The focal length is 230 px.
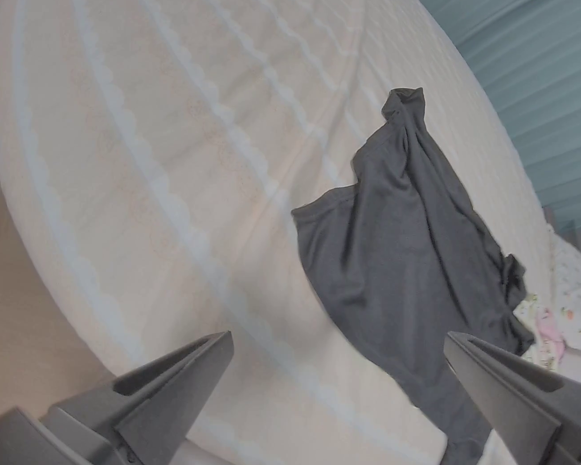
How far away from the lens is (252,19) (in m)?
0.230

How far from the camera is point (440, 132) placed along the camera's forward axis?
36.8cm

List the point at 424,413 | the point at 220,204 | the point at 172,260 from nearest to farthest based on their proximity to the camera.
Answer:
the point at 172,260
the point at 220,204
the point at 424,413

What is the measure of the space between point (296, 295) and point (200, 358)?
0.115 m

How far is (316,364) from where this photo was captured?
179 mm

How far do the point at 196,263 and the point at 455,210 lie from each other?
1.218 feet

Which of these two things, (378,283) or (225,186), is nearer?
(225,186)

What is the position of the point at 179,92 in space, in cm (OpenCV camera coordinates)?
(-10.3, -12.1, 18.1)

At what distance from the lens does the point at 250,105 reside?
0.681 feet

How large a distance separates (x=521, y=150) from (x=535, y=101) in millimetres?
335

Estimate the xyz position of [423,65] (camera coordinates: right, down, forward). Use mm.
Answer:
(312, -419, 427)

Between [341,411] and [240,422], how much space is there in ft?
0.299

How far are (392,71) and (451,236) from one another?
1.038 ft

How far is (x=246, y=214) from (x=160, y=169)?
7.5 centimetres

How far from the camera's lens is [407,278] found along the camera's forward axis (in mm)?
237

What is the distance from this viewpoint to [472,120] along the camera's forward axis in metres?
0.503

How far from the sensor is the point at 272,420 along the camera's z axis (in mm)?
154

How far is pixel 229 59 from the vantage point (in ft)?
0.679

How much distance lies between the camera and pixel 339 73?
26.9 centimetres

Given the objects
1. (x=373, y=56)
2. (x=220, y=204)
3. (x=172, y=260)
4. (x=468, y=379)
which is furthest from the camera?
(x=373, y=56)

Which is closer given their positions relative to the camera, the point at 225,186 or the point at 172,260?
the point at 172,260

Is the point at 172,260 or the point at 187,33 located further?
the point at 187,33

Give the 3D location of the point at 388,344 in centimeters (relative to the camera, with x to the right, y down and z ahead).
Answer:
(9.5, 11.6, 20.8)
